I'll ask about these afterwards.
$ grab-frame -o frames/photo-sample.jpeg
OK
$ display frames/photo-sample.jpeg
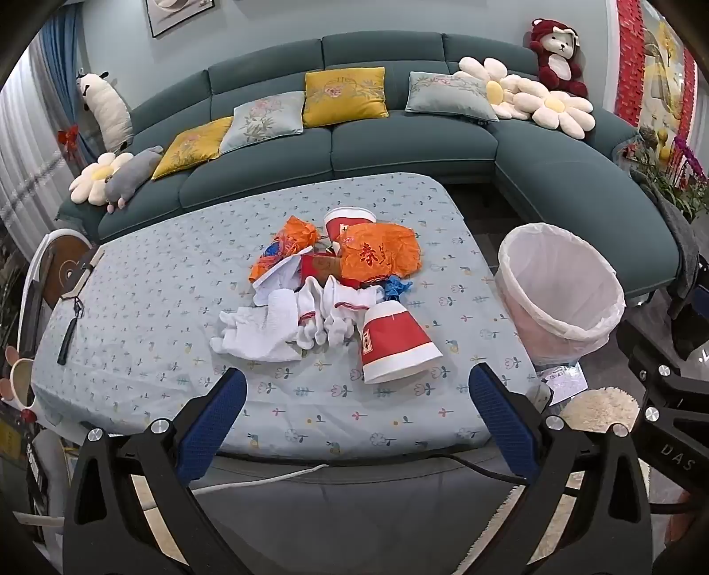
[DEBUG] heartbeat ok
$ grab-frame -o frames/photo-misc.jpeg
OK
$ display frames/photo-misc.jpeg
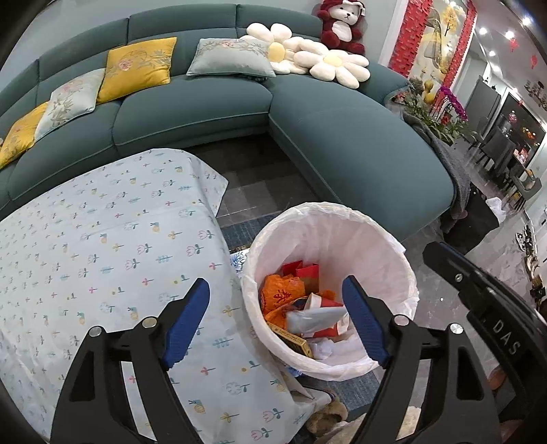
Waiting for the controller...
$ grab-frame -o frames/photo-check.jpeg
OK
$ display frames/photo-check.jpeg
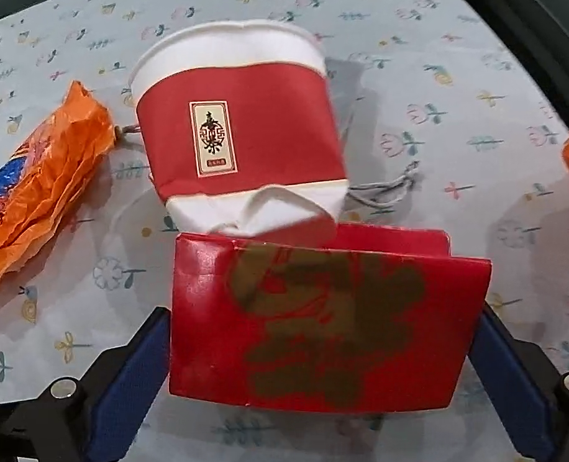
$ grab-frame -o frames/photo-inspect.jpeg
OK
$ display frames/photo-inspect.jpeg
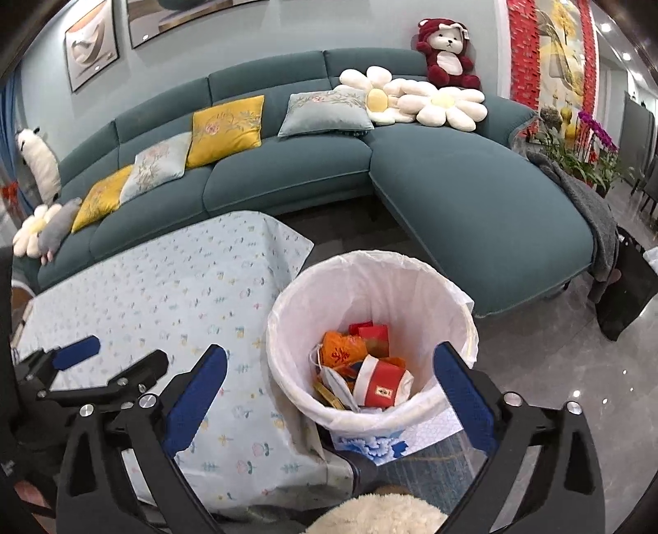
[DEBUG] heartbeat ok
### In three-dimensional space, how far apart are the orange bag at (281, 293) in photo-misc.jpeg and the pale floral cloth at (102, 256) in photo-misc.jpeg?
Approx. 31.4 cm.

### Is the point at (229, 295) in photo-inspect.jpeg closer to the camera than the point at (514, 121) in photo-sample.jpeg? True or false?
True.

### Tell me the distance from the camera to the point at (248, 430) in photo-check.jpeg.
Approx. 13.4 cm.

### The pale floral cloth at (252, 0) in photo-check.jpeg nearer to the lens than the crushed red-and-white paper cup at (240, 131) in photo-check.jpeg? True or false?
False.

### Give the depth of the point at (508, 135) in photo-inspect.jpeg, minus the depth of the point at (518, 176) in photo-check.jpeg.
74.6 cm.

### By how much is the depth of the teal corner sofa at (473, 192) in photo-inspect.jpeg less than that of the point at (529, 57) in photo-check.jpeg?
11.4 cm.

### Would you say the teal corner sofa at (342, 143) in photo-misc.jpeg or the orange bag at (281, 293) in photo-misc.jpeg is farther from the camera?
The teal corner sofa.

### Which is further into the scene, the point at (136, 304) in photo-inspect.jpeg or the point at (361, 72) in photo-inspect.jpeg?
The point at (361, 72) in photo-inspect.jpeg.

